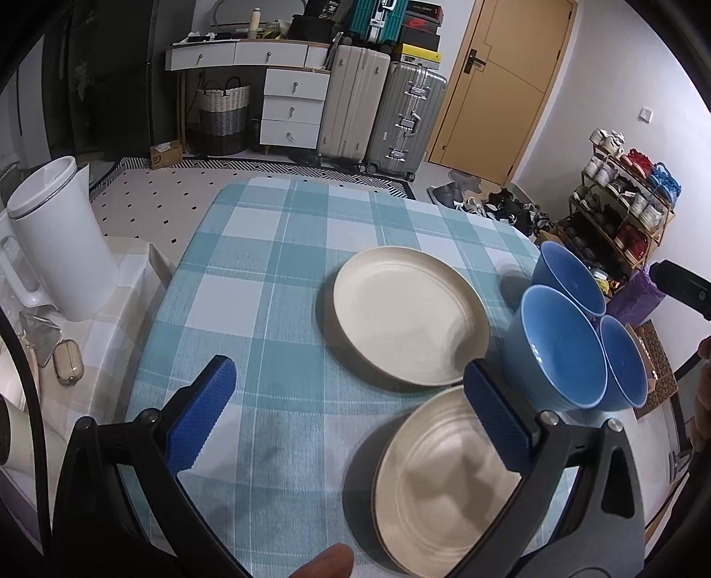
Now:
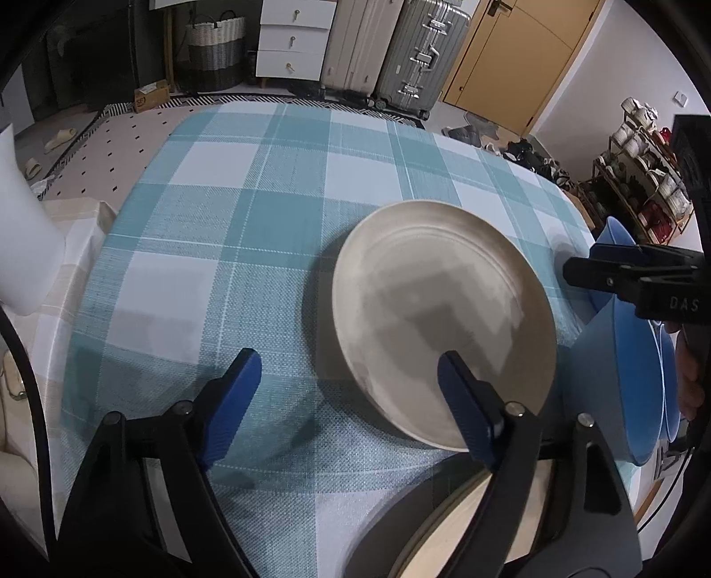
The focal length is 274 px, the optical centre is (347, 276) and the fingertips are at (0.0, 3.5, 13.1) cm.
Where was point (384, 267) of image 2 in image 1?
[366, 288]
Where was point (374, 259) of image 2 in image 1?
[359, 282]
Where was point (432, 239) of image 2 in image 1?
[397, 270]
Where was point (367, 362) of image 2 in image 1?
[359, 340]
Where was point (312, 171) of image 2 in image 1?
[318, 230]
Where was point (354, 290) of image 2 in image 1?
[345, 297]
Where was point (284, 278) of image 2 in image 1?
[304, 293]
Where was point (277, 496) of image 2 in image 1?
[299, 415]
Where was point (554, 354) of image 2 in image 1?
[487, 344]
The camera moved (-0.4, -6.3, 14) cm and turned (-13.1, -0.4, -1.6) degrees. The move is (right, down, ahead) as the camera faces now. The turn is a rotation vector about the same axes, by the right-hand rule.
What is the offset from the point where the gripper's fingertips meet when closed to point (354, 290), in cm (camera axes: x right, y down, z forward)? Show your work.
Match in image 1: (345, 297)
Lens distortion: small
Corrected for the turn = (345, 297) rotated by (13.1, 0.4, 1.6) degrees = (347, 234)
Shift in y = 234 − 290 = -56 px
Pixels from centre = 234 − 276 = -42 px
Depth = (focal length × move down − pixels from centre × move ahead) ÷ shift = (274 × (-6.3) − (-42) × 14) ÷ (-56) = (-1726.2 − (-588)) ÷ (-56) = -1138.2 ÷ (-56) = 20.3 cm
Right of the camera = (x − centre x) × depth ÷ focal length = (354 − 347) × 20.3 ÷ 274 = 0.5 cm
Down from the camera = (y − centre y) × depth ÷ focal length = (290 − 276) × 20.3 ÷ 274 = 1.0 cm
Offset = (right, down, depth) − fingertips = (0.5, 1.0, 20.3) − (0.0, 3.5, 13.1) = (0.5, -2.5, 7.2) cm
Between the fingers? no
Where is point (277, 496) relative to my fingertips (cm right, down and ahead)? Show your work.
Match in image 1: (299, 415)
Lens distortion: too large to triangulate
Depth ≈ 12.6 cm
Right of the camera ≈ -4.4 cm
Down from the camera ≈ 13.8 cm
Offset = (right, down, depth) − fingertips = (-4.4, 13.8, 12.6) − (0.0, 3.5, 13.1) = (-4.4, 10.3, -0.5) cm
Between the fingers? no
